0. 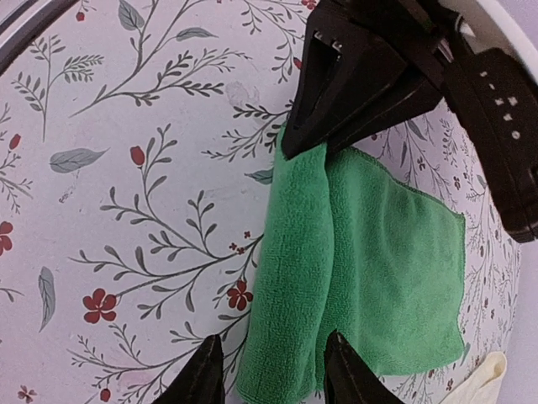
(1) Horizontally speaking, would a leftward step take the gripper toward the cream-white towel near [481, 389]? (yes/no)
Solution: no
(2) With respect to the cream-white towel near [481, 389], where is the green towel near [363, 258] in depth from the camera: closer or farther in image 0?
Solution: closer
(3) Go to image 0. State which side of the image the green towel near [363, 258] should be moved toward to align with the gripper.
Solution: left
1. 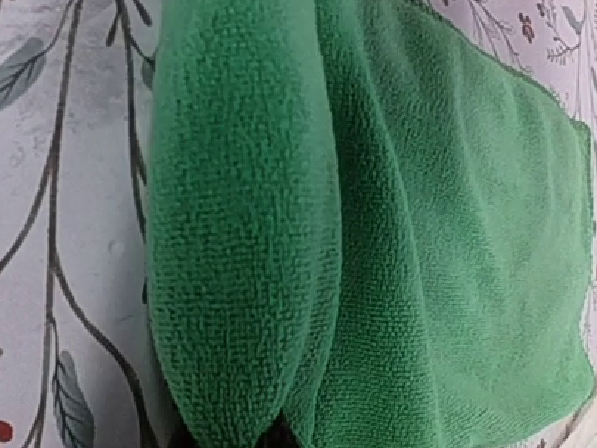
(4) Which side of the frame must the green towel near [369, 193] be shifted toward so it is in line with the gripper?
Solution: left
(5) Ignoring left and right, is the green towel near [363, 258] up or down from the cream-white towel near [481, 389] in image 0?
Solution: up
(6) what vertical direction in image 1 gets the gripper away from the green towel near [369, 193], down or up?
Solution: down
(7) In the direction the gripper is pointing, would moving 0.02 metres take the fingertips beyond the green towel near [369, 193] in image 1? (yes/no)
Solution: no
